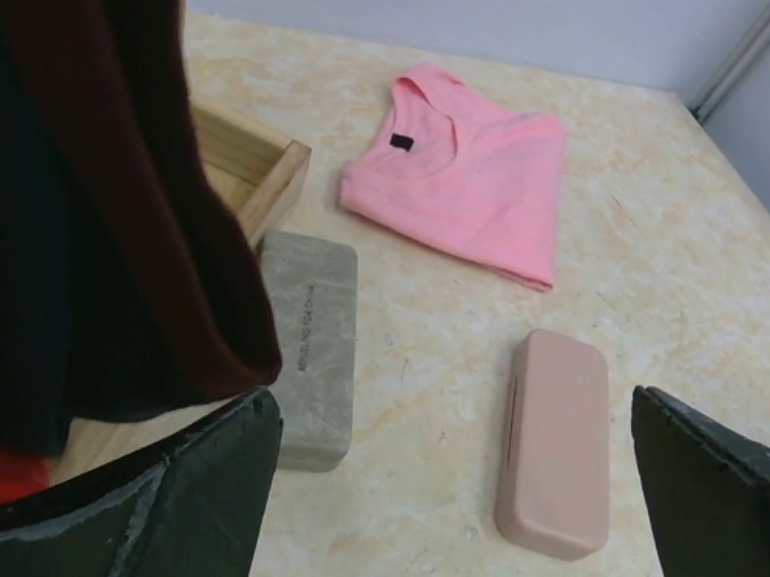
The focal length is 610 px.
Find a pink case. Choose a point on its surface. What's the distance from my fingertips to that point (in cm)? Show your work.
Where the fingertips would meet: at (456, 402), depth ≈ 14.9 cm
Pink case: at (553, 502), depth ≈ 37.8 cm
Forward = object depth - fingertip depth = 37.8 - 14.9 = 22.9 cm
Right of the fingertips ≈ 6.2 cm
Down from the fingertips ≈ 9.2 cm
Distance = √(forward² + right² + down²) = √(22.9² + 6.2² + 9.2²) = 25.4 cm
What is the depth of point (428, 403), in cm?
42.2
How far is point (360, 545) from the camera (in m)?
0.347
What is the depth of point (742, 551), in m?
0.091
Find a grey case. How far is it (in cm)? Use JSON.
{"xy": [309, 273], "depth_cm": 40.4}
